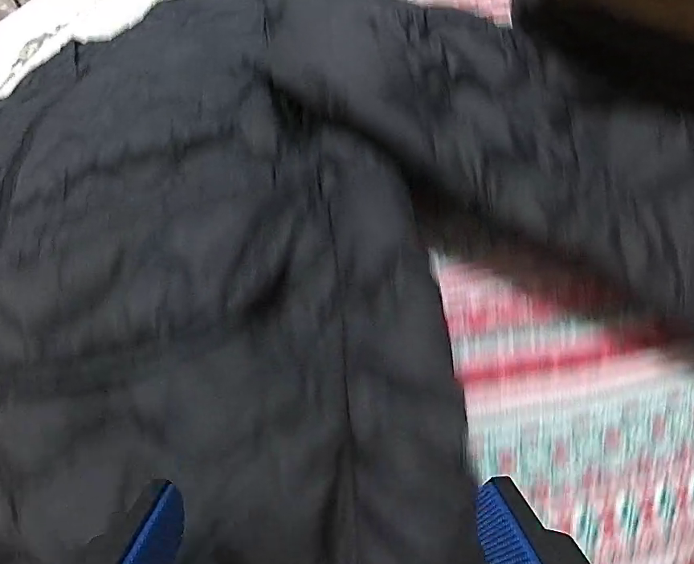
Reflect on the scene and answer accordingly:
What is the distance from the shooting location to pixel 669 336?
17.6cm

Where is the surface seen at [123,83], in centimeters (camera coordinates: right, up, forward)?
(-17.0, 15.9, 33.8)

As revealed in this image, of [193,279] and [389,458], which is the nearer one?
[389,458]

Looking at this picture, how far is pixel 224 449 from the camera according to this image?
13.7 cm

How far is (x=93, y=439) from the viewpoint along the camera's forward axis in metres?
0.149

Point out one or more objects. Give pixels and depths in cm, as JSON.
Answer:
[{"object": "big black puffy jacket", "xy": [138, 306], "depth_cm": 17.9}]

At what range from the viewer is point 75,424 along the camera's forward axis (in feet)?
0.504

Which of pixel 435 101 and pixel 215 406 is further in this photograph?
pixel 435 101

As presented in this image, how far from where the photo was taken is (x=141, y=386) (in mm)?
157

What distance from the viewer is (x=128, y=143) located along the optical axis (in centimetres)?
30.0

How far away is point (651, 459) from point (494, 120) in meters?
0.161

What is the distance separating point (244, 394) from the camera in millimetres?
147

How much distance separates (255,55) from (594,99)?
8.42 inches

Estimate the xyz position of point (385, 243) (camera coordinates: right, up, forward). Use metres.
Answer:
(0.013, 0.013, 0.171)

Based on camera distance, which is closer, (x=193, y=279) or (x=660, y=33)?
(x=193, y=279)

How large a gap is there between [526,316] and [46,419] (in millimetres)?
194

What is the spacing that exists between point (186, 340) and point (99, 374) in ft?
0.120

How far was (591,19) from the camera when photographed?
0.250 metres
